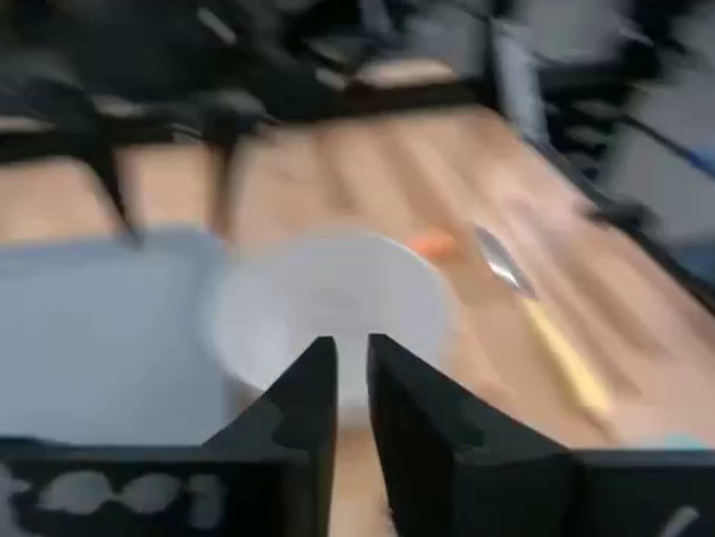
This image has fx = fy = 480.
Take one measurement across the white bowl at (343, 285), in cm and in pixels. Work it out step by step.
Actual span ≈ 14.9 cm
Edge pixels: (217, 282), (441, 356)
Apparent span = sqrt((441 - 217)^2 + (356 - 282)^2) = 236 px
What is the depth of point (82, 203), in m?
0.552
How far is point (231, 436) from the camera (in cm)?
6.4
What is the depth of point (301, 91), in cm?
26.0
